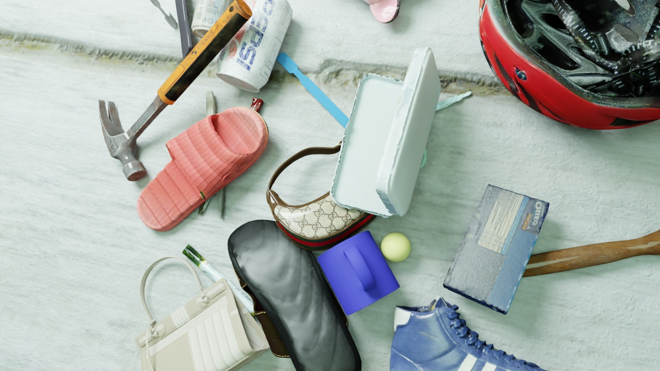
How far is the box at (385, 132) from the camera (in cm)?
61.1
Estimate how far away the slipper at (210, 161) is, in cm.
68.6
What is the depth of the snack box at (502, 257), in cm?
59.9
